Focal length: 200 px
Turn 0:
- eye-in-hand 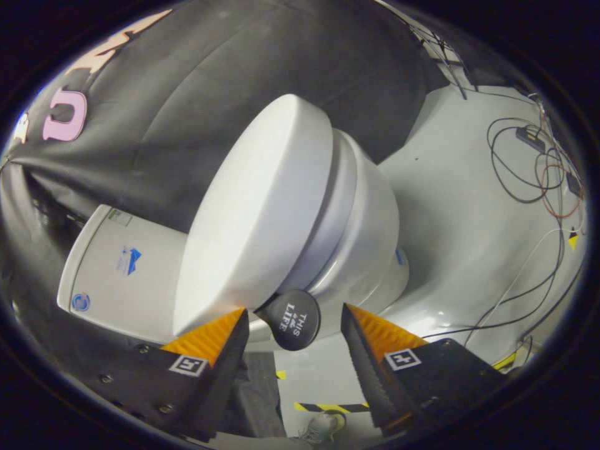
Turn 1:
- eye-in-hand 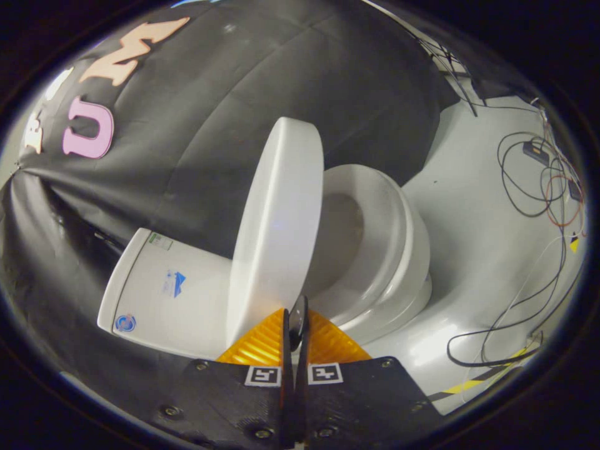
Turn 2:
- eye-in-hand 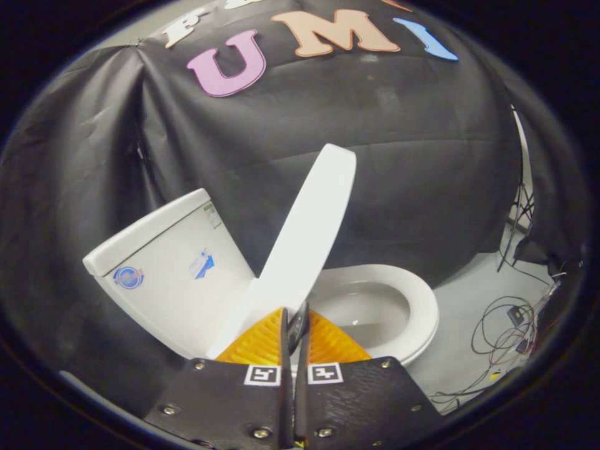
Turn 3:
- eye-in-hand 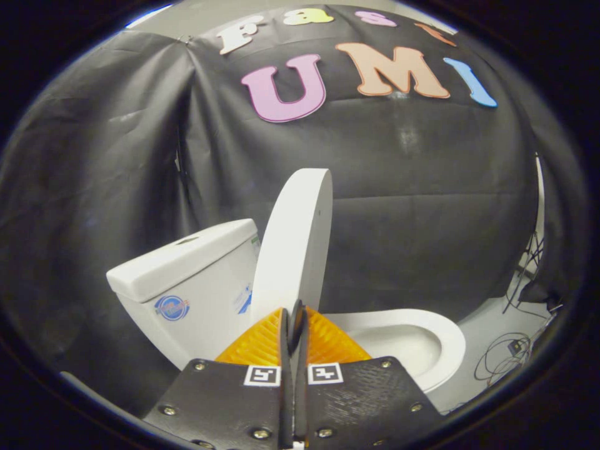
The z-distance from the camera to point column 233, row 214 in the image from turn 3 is six hundred fifty-four millimetres.
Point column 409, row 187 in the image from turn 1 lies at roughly five hundred eighty-eight millimetres from the camera.
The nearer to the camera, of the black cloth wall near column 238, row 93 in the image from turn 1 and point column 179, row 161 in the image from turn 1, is the black cloth wall near column 238, row 93 in the image from turn 1.
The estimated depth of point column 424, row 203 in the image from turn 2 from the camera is four hundred eighty-five millimetres.
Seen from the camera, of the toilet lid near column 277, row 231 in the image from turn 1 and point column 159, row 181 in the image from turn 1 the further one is point column 159, row 181 in the image from turn 1.
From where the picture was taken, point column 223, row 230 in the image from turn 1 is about six hundred forty-two millimetres away.
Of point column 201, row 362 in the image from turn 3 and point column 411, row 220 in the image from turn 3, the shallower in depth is point column 201, row 362 in the image from turn 3.
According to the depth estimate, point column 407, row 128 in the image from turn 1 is four hundred seventy-two millimetres from the camera.
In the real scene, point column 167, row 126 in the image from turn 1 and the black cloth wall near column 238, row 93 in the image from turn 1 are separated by two hundred three millimetres, point to point.
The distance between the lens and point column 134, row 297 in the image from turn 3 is one hundred sixty-three millimetres.
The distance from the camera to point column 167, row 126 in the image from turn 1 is three hundred seventy-eight millimetres.
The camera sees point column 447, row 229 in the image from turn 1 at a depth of four hundred eight millimetres.
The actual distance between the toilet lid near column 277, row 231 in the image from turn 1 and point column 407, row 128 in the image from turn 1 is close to five hundred eighty-two millimetres.
